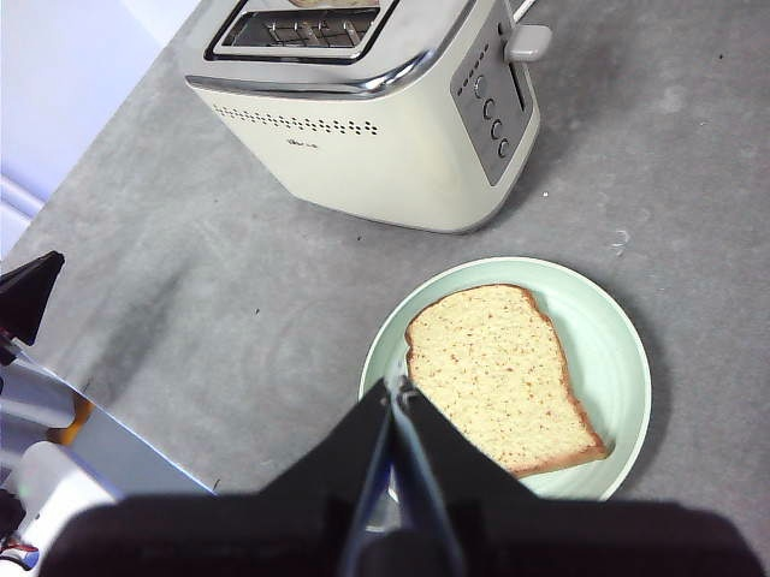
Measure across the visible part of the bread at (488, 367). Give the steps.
True size: about 14.6 cm
Opposite edges: (456, 292), (533, 473)
Size in pixels = sqrt((533 - 456)^2 + (473 - 292)^2) = 197 px
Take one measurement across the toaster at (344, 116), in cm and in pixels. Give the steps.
True size: about 26.7 cm
Opposite edges: (218, 116), (538, 116)
Size in pixels = 538 - 218 = 320 px
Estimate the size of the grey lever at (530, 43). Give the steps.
True size: about 2.8 cm
Opposite edges: (507, 43), (549, 44)
Size in pixels = sqrt((549 - 507)^2 + (44 - 43)^2) = 42 px
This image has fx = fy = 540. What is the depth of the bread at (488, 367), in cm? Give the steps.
Depth = focal length * true size / size in pixels = 540 * 14.6 / 197 = 40.0 cm
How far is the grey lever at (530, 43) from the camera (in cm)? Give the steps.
Depth = focal length * true size / size in pixels = 540 * 2.8 / 42 = 36.0 cm
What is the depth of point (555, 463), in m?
0.339
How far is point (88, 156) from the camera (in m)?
0.826
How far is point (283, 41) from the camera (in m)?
0.447
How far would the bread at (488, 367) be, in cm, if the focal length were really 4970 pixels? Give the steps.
Depth = focal length * true size / size in pixels = 4970 * 14.6 / 197 = 368.3 cm
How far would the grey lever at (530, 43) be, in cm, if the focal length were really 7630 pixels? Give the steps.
Depth = focal length * true size / size in pixels = 7630 * 2.8 / 42 = 508.7 cm
